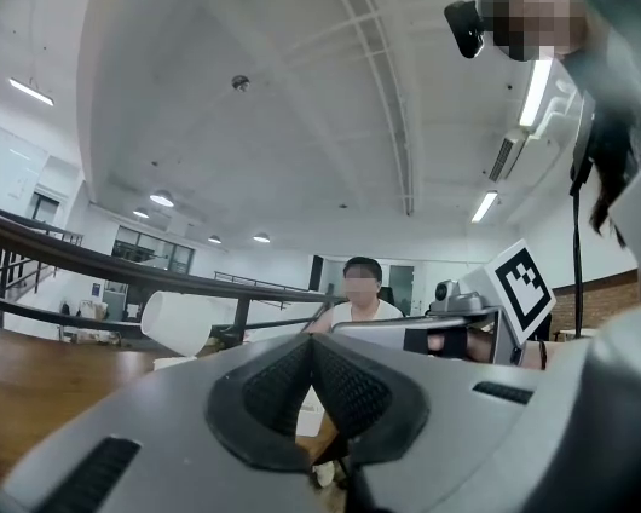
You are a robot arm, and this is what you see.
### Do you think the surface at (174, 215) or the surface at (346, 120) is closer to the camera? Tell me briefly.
The surface at (346, 120) is nearer.

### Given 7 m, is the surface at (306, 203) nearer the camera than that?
yes

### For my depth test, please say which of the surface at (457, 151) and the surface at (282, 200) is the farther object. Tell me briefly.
I think the surface at (282, 200).

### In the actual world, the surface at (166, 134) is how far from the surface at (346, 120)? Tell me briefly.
The distance is about 3.23 m.

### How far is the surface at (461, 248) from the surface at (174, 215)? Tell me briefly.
Looks like 8.28 m.

